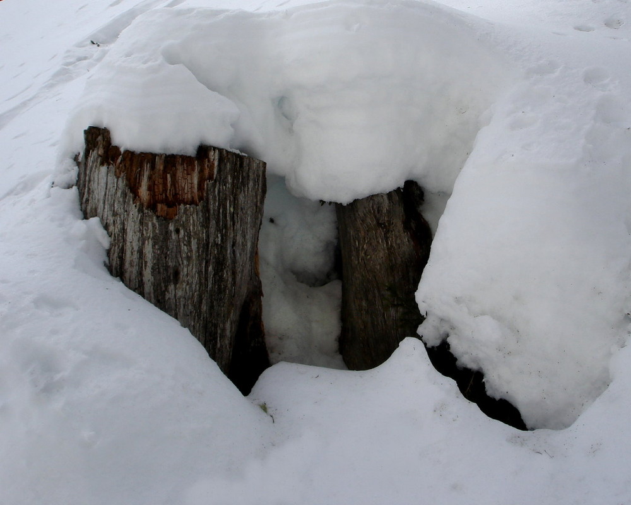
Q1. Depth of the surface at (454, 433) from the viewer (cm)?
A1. 98.2 cm.

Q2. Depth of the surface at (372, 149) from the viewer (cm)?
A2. 127.3 cm.

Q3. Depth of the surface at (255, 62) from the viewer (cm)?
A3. 130.7 cm.

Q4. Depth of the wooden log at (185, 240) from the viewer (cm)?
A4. 119.0 cm.

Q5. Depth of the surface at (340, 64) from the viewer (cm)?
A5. 125.1 cm.

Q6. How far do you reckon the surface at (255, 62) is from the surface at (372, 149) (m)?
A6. 0.320 m.

